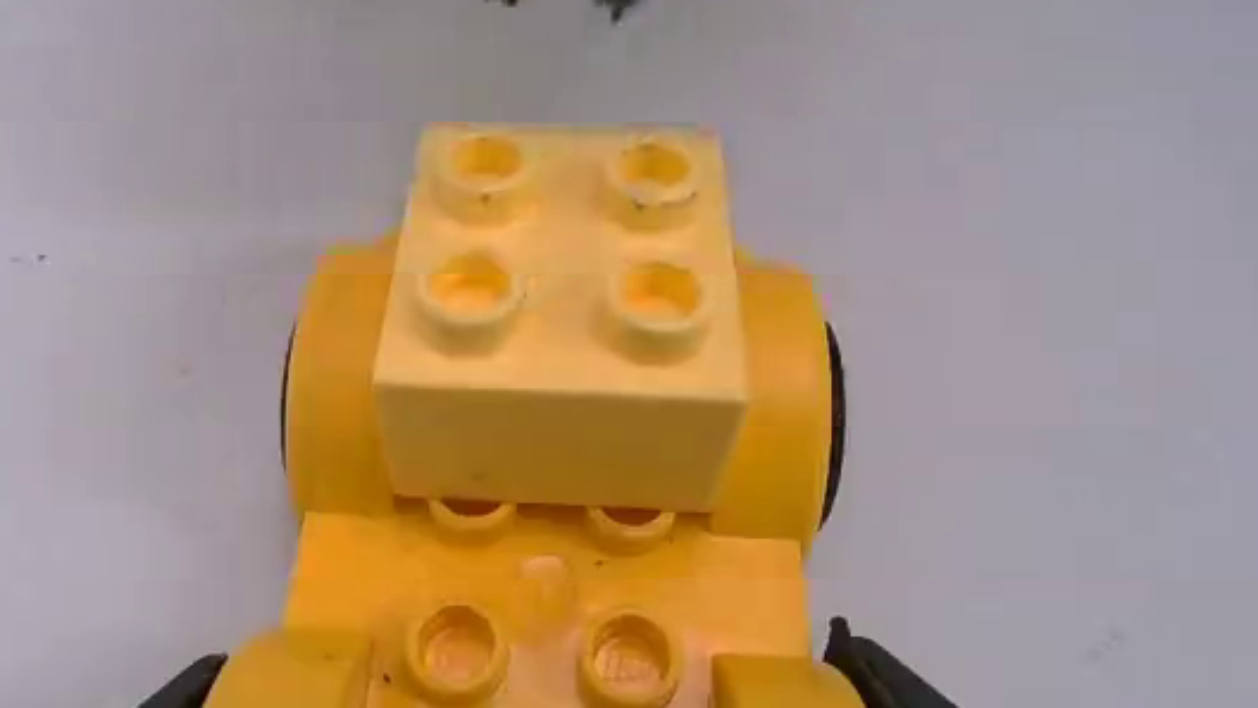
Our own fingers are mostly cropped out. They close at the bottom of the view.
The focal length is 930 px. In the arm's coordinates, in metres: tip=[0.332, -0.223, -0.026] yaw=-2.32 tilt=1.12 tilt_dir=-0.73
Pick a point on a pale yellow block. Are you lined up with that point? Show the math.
Pale yellow block: pixel (565, 318)
Spot straight below the gripper: (532, 697)
Gap right in the image ≈ 0.004 m
Gap up in the image ≈ 0.023 m
Image right, in the arm's axes = (cos(yaw), sin(yaw)) = (cos(-2.32), sin(-2.32)) = (-0.681, -0.732)
Image up, in the arm's axes = (-sin(yaw), cos(yaw)) = (0.732, -0.681)
Move = gap right * image right + gap up * image up = 0.004 * (-0.681, -0.732) + 0.023 * (0.732, -0.681) = (0.014, -0.019) m
Target = tip + move = (0.332, -0.223) + (0.014, -0.019) = (0.346, -0.242) m
Distance to move = sqrt(0.014^2 + (-0.019)^2) = 0.024 m
Lined up (within 0.02 m)? 0.024 >= 0.02, so no
